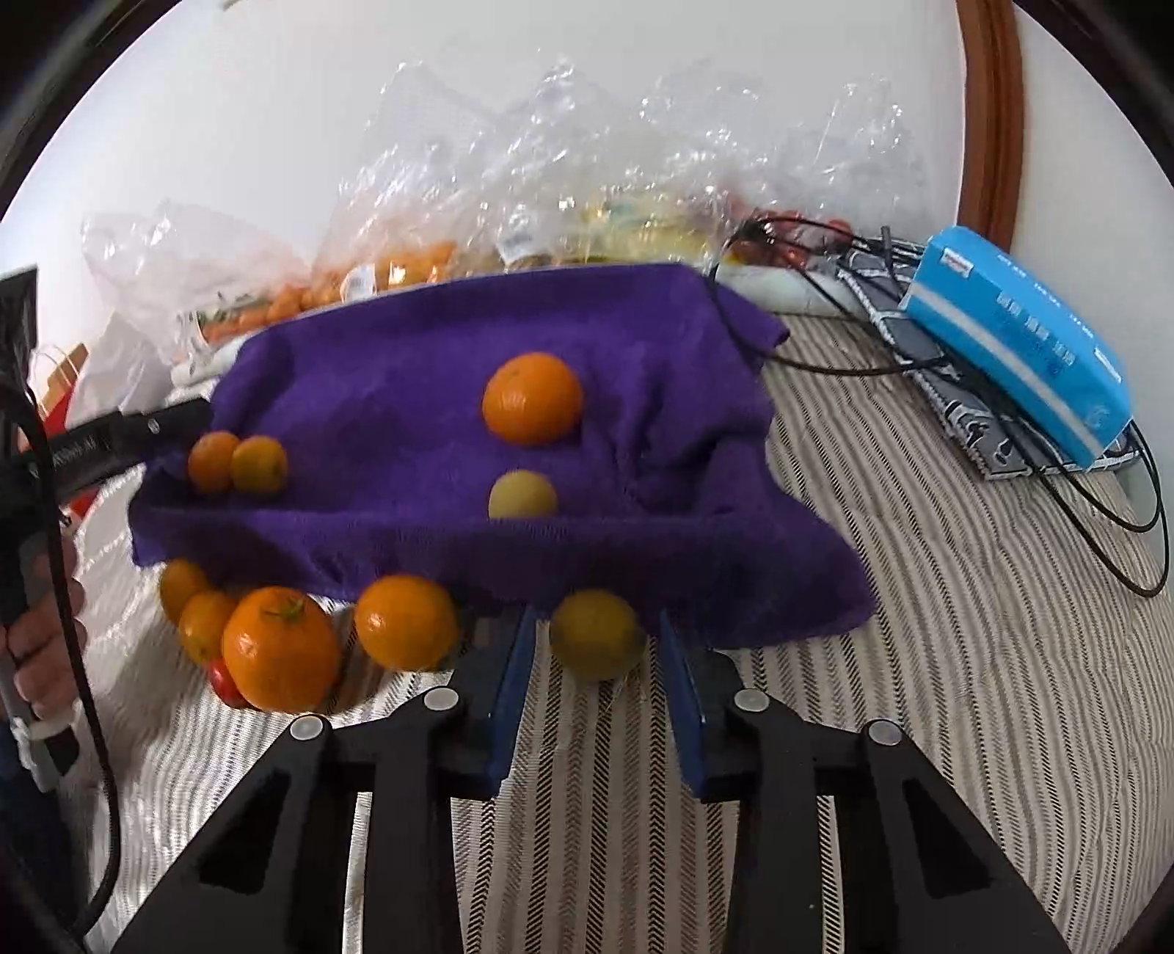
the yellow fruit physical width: 1.1 inches
